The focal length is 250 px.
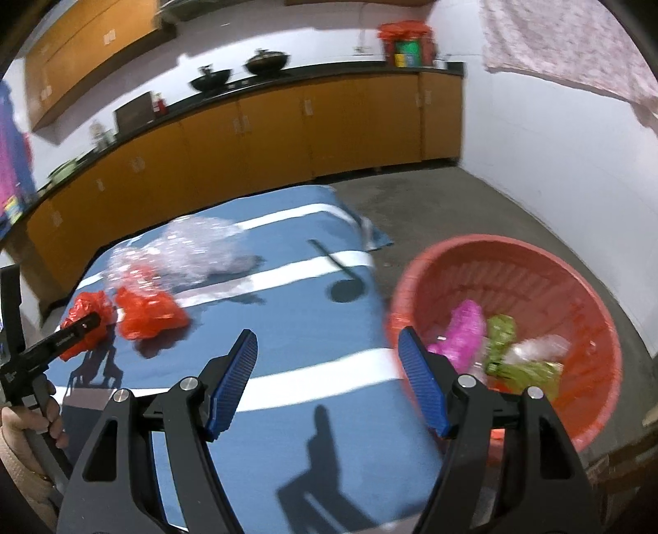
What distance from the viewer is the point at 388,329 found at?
20.8cm

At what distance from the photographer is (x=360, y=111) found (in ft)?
4.513

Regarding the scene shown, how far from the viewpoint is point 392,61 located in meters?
1.461

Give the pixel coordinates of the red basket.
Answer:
(576, 288)

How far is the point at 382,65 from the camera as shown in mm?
1579

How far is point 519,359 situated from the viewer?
0.879 feet

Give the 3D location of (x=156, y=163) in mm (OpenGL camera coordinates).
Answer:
(-1124, 676, -1269)

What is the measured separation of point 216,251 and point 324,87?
146.0 centimetres

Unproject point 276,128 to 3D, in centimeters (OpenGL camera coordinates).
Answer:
(-32.2, 84.6, -135.4)

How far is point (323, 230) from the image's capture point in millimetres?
335

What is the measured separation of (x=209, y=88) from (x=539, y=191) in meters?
2.147

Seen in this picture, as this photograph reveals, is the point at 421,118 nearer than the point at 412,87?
No

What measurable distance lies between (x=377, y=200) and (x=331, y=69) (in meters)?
1.207

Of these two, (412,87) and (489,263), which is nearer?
(489,263)

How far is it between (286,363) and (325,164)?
157.4cm

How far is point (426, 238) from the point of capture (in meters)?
1.125

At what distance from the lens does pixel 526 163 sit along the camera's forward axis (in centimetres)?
105.8

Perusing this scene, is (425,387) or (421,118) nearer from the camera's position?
(425,387)
